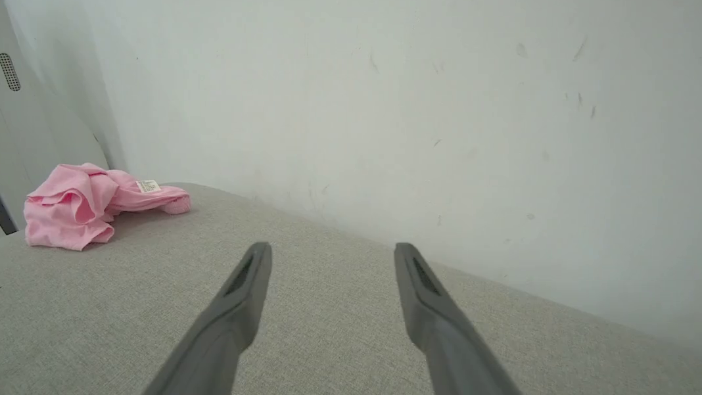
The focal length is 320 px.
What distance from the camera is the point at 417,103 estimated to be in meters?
0.496

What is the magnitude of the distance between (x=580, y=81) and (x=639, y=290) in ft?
0.957

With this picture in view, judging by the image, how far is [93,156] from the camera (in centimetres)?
96.0

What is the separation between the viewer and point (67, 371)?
227 millimetres

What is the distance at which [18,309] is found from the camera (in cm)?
28.0

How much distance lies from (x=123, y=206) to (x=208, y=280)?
0.203 meters

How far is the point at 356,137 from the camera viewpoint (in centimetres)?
56.9

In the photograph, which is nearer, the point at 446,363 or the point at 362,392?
the point at 446,363

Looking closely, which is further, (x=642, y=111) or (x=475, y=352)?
(x=642, y=111)

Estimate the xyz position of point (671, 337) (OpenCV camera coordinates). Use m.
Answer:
(0.439, 0.191, 0.437)

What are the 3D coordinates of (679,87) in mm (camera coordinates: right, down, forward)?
(352, -119, 352)

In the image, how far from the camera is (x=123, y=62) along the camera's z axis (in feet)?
2.689

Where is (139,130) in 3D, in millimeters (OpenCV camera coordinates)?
(-604, -192, 899)

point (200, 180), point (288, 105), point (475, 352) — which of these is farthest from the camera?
point (200, 180)

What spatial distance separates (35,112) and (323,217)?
795 mm

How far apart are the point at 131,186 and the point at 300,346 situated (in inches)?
13.62

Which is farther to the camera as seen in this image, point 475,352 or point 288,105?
point 288,105

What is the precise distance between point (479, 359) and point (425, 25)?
0.476 metres

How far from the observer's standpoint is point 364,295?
33.3cm

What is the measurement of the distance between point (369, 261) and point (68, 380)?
11.98 inches

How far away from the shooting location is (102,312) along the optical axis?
0.919ft

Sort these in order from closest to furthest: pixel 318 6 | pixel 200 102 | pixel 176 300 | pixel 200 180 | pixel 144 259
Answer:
pixel 176 300, pixel 144 259, pixel 318 6, pixel 200 102, pixel 200 180

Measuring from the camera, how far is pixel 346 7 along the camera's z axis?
49.6cm
